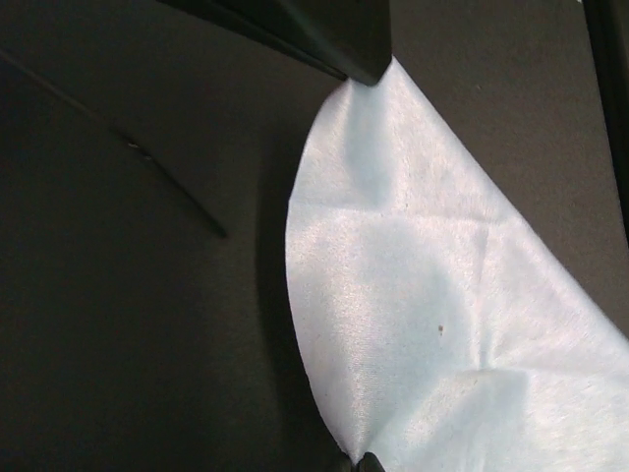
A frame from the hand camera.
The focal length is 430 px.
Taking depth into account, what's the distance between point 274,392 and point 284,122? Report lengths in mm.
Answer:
97 millimeters
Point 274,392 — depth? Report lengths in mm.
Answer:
144 millimeters
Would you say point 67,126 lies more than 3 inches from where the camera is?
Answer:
yes
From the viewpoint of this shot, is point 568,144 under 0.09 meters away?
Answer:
no
